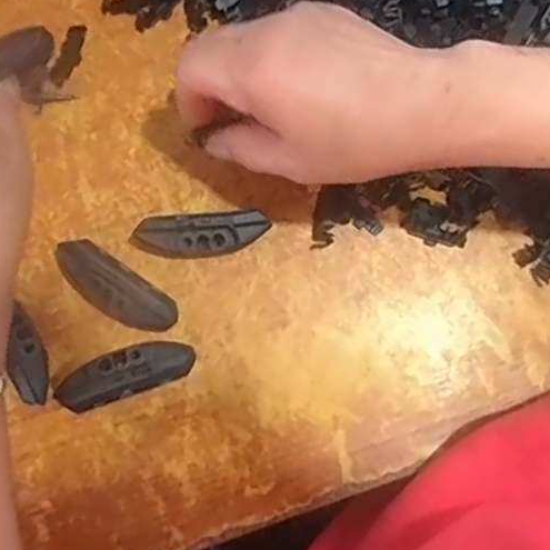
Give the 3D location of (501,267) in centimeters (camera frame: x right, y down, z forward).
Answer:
(12.4, -0.4, 38.7)

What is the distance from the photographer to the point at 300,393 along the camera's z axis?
0.373 metres

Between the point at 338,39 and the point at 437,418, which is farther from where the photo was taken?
the point at 437,418

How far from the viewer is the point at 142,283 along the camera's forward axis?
0.369 meters

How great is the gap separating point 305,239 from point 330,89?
0.112 metres

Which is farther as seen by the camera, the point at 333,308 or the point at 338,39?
the point at 333,308

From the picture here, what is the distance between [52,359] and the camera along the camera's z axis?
1.213ft

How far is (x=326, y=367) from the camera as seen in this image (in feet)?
1.231

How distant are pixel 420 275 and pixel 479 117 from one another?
0.379ft

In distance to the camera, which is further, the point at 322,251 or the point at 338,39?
the point at 322,251

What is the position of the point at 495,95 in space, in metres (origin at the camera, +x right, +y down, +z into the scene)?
(0.090, -0.074, 0.286)

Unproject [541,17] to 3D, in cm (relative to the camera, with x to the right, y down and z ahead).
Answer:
(14.0, -13.6, 36.7)

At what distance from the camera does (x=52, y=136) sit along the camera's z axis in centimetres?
38.7

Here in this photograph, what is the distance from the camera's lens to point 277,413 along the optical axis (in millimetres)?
371

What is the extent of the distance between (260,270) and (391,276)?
0.071 m

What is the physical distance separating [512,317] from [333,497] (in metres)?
0.136

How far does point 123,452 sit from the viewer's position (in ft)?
1.190

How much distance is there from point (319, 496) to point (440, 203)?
0.170 m

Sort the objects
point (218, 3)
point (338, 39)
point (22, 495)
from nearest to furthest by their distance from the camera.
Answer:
1. point (338, 39)
2. point (22, 495)
3. point (218, 3)

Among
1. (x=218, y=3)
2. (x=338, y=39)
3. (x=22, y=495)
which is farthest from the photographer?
(x=218, y=3)

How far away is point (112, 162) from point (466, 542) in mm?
260

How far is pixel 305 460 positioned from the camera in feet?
1.204

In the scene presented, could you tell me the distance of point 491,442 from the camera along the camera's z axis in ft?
1.142
